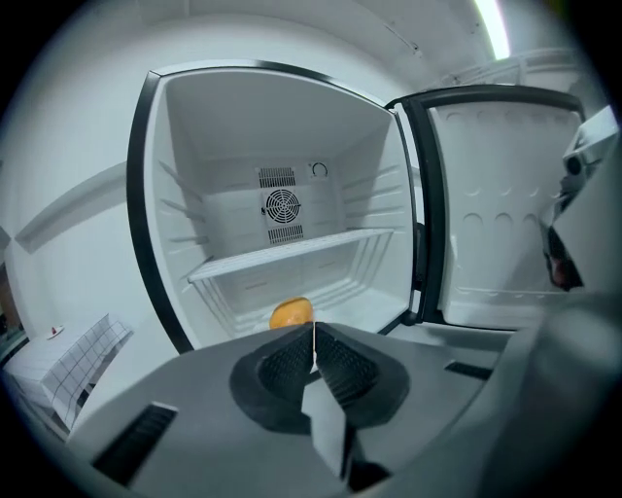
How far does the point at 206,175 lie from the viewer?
0.829 ft

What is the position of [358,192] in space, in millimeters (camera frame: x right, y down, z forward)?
(116, -145, 346)

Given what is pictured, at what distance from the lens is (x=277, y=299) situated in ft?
1.21

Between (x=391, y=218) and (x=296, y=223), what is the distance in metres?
0.22

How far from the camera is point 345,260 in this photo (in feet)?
1.46

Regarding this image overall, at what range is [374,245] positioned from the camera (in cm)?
34.1

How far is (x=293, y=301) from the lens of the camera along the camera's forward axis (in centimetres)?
26.1

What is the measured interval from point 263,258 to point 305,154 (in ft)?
1.02

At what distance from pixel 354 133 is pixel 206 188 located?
1.110ft

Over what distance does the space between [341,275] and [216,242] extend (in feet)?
1.17

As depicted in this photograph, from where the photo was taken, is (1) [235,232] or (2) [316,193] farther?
(2) [316,193]

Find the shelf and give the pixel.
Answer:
(291, 248)

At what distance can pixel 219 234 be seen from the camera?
0.29 m

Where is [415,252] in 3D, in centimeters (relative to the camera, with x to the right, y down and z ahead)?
(21.2, 0.6, 26.4)

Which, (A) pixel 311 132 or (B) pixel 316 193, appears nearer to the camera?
(A) pixel 311 132

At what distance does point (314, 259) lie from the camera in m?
0.40

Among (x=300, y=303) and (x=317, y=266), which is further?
(x=317, y=266)

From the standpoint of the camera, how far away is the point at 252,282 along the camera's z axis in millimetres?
335
